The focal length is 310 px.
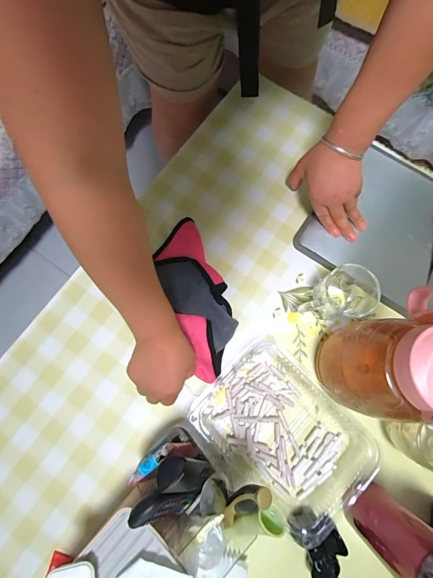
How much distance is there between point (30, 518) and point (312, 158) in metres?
0.66

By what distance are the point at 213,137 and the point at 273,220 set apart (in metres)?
0.20

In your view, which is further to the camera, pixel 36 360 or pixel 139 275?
pixel 36 360

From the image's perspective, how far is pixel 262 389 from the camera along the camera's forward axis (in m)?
0.46

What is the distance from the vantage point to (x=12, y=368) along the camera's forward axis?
466 millimetres

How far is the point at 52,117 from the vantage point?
22.4 centimetres

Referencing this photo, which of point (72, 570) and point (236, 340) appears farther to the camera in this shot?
point (236, 340)

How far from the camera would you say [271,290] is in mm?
504

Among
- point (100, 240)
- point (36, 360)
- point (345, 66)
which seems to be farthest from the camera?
point (345, 66)

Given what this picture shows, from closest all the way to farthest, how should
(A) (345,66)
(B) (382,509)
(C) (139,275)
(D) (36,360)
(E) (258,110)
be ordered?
(C) (139,275), (B) (382,509), (D) (36,360), (E) (258,110), (A) (345,66)

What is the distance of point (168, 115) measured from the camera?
0.61 m

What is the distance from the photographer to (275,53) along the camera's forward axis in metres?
0.63

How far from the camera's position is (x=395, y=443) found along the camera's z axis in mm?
427

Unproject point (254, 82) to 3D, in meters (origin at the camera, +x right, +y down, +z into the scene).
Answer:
(0.066, -0.357, 0.531)

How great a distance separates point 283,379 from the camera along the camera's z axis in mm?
472

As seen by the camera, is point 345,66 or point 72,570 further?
point 345,66

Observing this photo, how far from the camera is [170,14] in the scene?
44.2 centimetres

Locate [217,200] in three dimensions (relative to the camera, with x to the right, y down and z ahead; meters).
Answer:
(0.002, -0.156, 0.541)

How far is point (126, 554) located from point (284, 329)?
0.35 m

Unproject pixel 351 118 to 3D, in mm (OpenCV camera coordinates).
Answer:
(177, -224, 401)

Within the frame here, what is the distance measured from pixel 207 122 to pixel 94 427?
0.56 meters

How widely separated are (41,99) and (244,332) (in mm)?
379

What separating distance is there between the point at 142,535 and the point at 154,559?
26 mm
